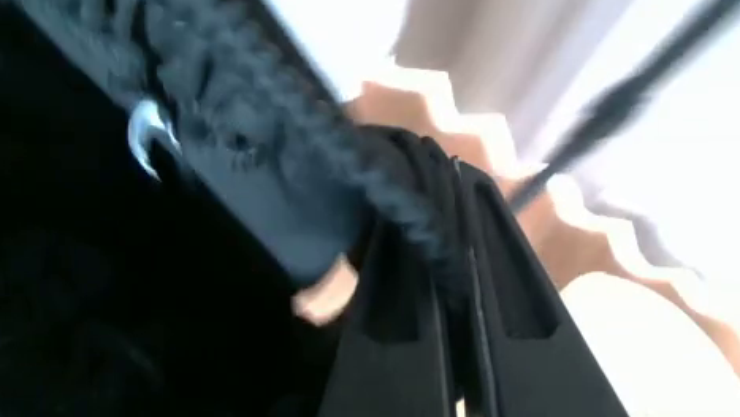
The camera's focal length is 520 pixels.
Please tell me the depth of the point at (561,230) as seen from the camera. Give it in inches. Roughly 48.9in
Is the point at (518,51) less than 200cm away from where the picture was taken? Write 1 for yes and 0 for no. 1
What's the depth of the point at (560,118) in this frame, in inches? Roughly 42.0in
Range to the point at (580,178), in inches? Roughly 45.3in
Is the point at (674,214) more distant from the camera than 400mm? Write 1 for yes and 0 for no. 1
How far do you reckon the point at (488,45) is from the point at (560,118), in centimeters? Roughly 21.8cm
